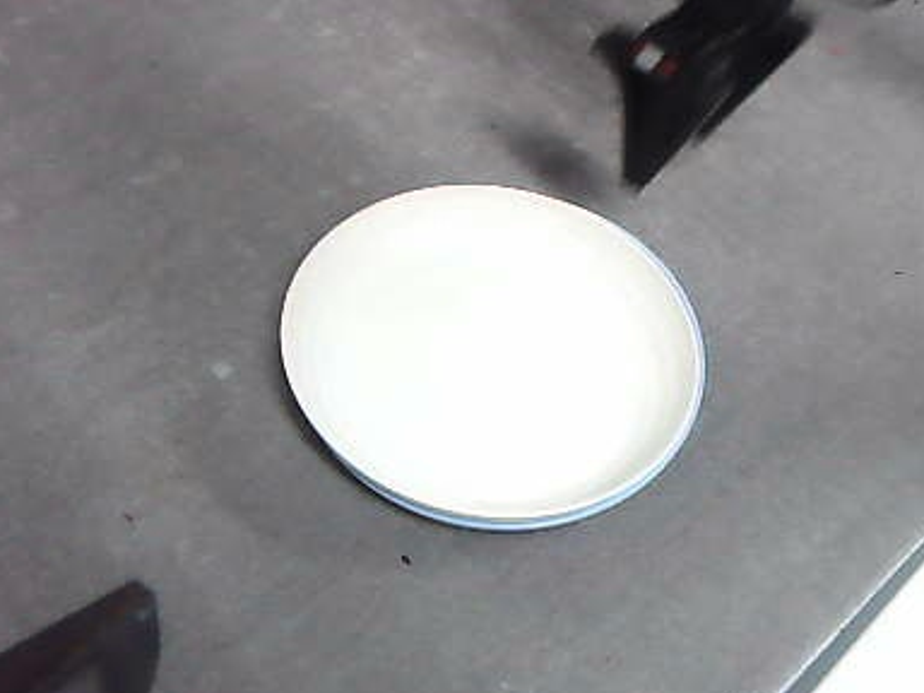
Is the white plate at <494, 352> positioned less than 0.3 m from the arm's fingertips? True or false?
false
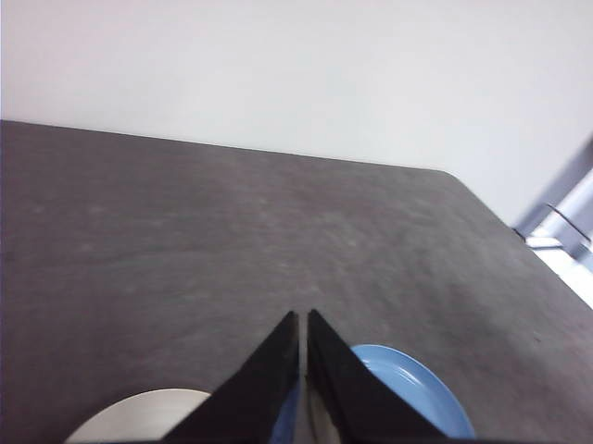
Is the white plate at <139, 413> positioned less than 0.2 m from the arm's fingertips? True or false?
false
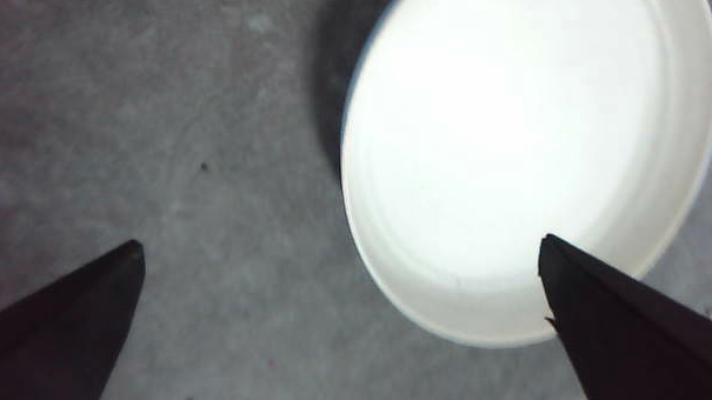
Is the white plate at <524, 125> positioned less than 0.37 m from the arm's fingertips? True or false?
true
